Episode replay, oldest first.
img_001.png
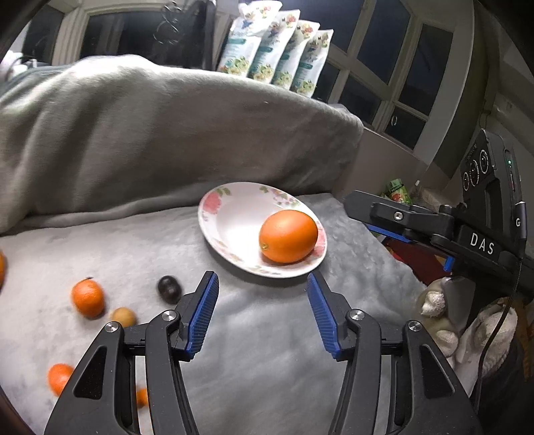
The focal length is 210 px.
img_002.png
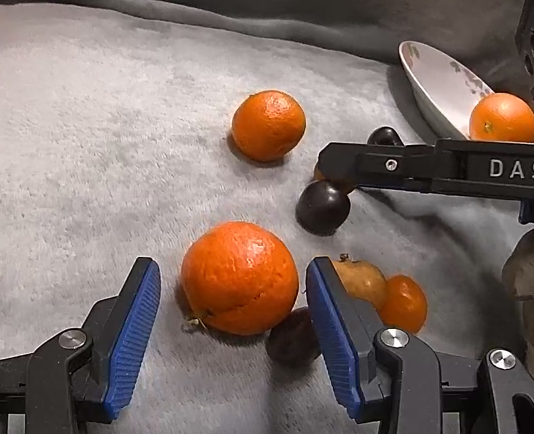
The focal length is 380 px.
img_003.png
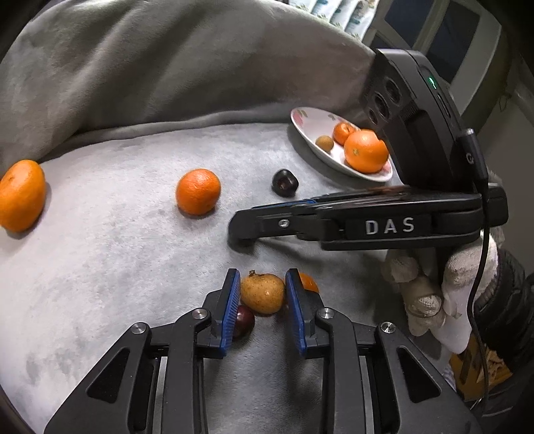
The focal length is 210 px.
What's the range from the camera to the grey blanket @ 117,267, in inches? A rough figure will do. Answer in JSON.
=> {"value_in": 5}
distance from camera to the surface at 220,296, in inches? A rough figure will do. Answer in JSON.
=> {"value_in": 4}
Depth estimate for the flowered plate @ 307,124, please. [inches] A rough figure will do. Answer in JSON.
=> {"value_in": 12}
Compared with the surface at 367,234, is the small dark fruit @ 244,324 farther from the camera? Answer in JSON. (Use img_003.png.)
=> {"value": true}
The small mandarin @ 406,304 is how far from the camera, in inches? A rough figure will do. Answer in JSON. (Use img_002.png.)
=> {"value_in": 6}
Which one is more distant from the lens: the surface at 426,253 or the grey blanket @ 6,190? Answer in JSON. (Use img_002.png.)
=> {"value": "surface at 426,253"}
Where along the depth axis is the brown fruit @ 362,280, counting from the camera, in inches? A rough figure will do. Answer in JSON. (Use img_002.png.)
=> {"value_in": 6}
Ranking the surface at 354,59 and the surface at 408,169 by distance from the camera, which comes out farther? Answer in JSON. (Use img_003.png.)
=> {"value": "surface at 354,59"}
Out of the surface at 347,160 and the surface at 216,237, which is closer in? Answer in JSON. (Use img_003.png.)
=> {"value": "surface at 216,237"}
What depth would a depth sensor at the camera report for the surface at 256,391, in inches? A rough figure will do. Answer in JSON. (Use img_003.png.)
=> {"value_in": 4}
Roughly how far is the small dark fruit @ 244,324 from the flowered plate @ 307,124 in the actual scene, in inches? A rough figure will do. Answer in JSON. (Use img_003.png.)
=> {"value_in": 12}
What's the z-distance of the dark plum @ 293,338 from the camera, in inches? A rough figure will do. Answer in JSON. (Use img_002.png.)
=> {"value_in": 5}
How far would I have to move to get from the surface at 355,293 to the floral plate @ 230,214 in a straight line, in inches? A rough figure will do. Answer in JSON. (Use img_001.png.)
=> {"value_in": 8}
